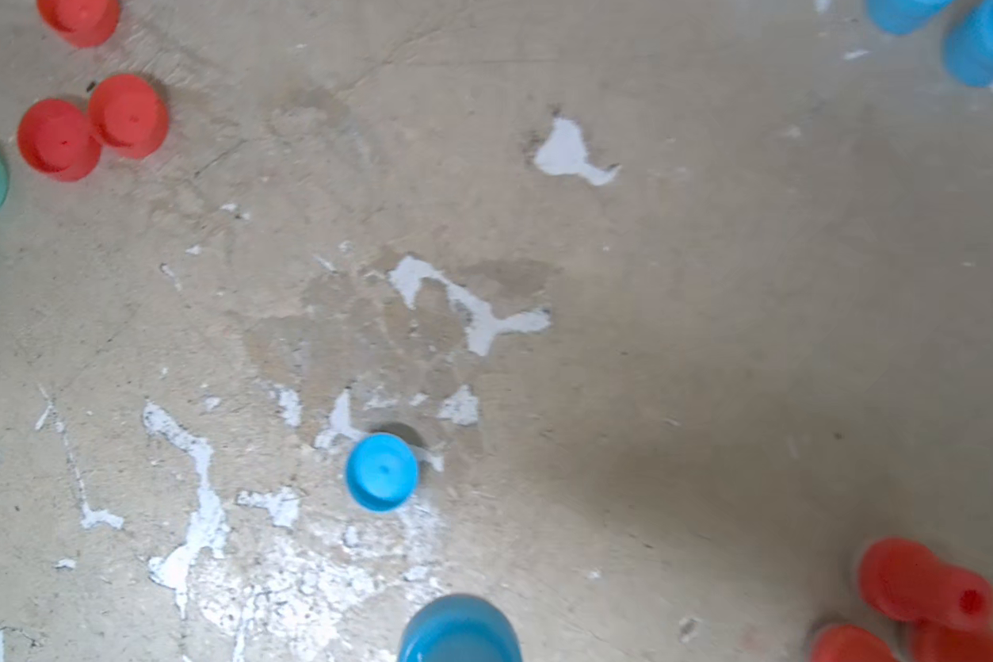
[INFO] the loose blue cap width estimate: 1.0 inches
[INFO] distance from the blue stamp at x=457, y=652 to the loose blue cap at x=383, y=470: 4.0 inches
